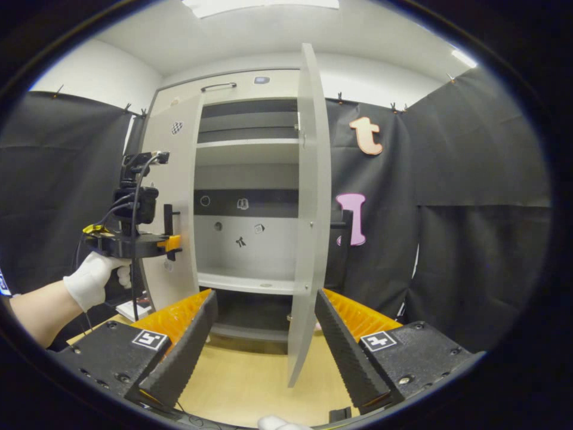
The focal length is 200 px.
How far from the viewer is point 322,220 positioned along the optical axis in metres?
0.20

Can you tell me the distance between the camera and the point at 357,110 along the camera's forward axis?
964 mm

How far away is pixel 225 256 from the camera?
808mm

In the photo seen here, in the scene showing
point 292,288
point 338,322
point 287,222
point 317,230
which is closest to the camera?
point 338,322

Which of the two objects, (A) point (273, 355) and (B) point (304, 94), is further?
(A) point (273, 355)

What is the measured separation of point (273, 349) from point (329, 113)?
4.517 ft

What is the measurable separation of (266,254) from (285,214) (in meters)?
0.21

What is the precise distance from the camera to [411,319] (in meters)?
0.86

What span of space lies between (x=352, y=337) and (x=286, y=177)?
0.72 m

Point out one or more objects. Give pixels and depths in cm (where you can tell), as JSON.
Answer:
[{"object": "bottom shelf", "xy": [246, 280], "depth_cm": 60.0}, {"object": "shoe cabinet", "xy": [246, 77], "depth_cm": 43.6}, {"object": "floor", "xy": [252, 383]}]

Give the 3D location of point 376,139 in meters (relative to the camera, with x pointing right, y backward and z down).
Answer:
(0.544, -0.961, -0.501)

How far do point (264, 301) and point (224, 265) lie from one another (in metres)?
0.26

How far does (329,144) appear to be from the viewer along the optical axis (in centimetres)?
19.8

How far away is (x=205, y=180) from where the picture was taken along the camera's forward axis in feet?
2.52

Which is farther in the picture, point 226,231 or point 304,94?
point 226,231

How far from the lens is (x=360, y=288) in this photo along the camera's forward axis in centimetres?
99.0

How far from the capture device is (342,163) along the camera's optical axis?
98.4 centimetres

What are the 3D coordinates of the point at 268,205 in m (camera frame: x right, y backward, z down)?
(-0.074, -0.780, -0.046)
